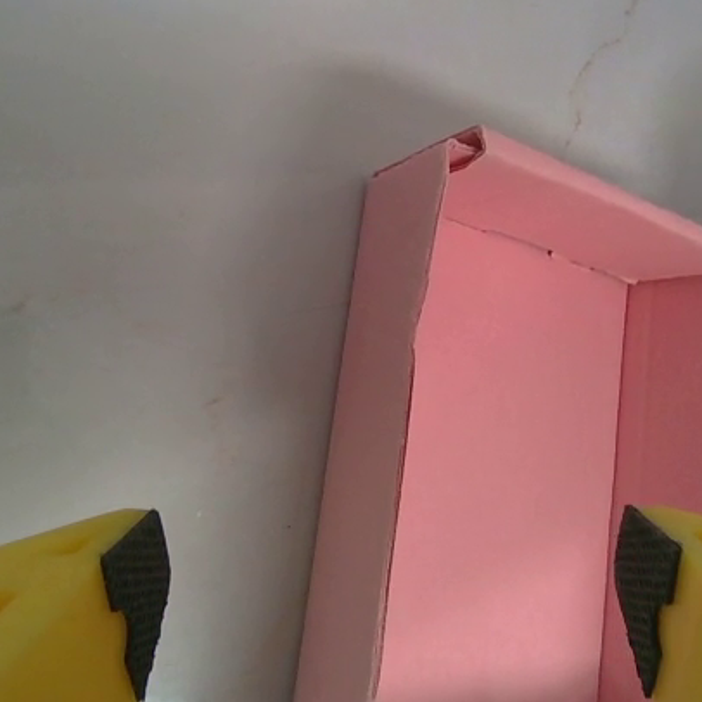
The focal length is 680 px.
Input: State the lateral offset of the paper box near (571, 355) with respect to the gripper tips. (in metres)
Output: right 0.054
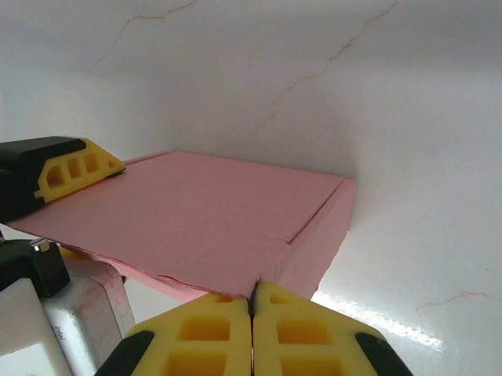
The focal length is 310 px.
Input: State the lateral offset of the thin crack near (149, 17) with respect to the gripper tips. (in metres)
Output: left 0.086
